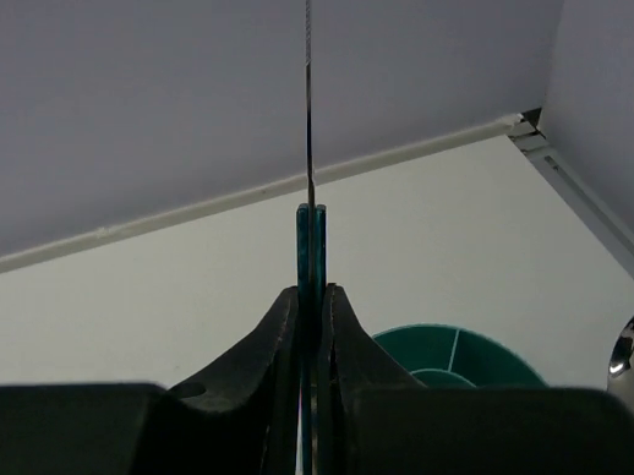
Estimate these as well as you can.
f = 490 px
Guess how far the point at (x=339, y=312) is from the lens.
12.1 cm

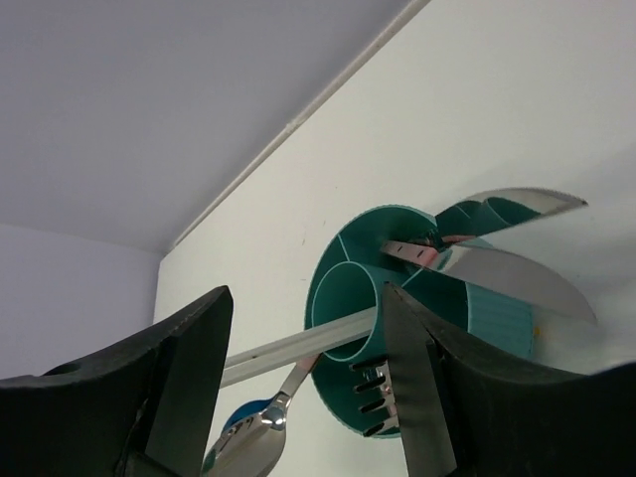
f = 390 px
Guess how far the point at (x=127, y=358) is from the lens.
8.0 cm

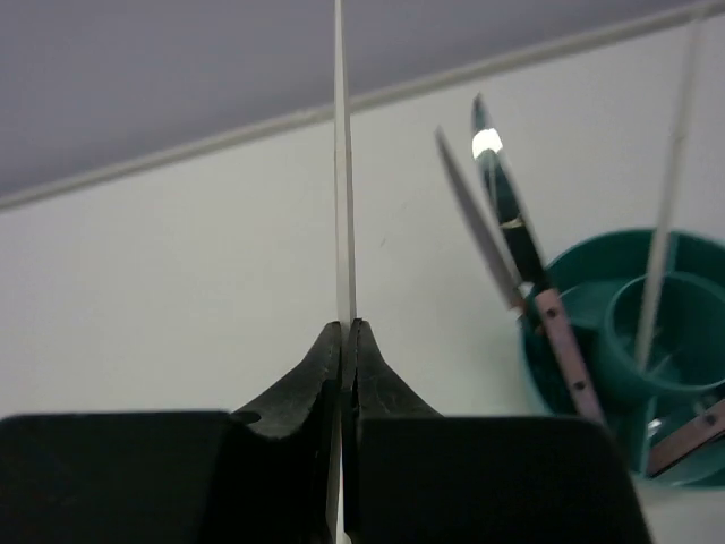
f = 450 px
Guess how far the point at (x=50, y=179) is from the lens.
61.2 cm

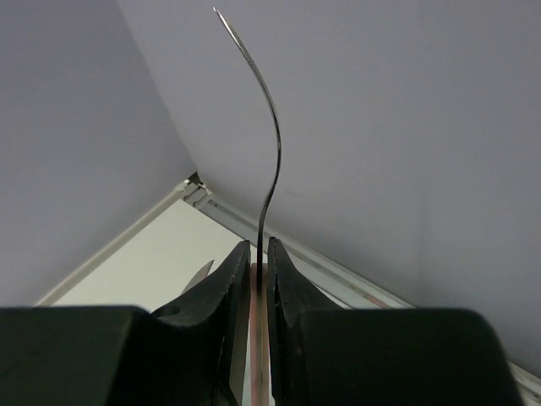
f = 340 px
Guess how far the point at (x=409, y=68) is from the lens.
24.1 cm

